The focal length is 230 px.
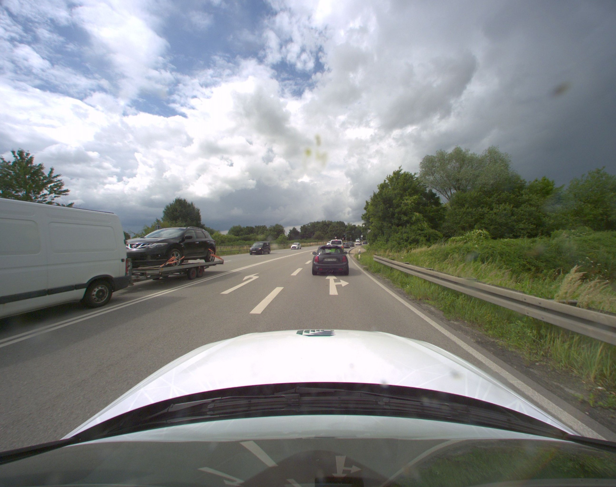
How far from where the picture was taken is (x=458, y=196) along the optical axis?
26.8 metres

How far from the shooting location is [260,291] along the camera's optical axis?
7.45m

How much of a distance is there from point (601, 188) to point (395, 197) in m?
20.8

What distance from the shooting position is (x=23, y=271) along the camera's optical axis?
14.0 ft

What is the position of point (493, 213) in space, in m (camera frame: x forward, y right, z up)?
(23.17, 18.16, 2.81)

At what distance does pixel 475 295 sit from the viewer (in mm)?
4407

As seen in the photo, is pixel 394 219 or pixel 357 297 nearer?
pixel 357 297

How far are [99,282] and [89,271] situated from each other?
366mm

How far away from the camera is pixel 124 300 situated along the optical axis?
6387 millimetres

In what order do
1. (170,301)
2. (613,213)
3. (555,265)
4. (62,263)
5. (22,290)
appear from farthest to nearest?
(613,213) > (555,265) > (170,301) > (62,263) > (22,290)

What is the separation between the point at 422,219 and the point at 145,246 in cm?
2570

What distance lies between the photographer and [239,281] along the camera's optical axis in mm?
9383

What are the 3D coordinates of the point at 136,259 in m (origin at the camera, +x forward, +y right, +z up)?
(6.82, -5.19, -0.52)

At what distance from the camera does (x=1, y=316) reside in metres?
3.94

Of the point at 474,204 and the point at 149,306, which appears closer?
the point at 149,306

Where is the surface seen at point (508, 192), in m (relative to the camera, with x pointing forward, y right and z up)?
(24.04, 20.44, 5.08)

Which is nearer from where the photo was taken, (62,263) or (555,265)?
(62,263)

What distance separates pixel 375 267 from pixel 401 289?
193 inches

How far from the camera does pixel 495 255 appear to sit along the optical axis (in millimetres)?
14237

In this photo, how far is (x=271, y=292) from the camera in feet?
23.5

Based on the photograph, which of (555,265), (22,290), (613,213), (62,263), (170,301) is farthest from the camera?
(613,213)

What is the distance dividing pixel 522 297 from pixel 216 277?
1038cm

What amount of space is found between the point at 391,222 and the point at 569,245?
15.1m
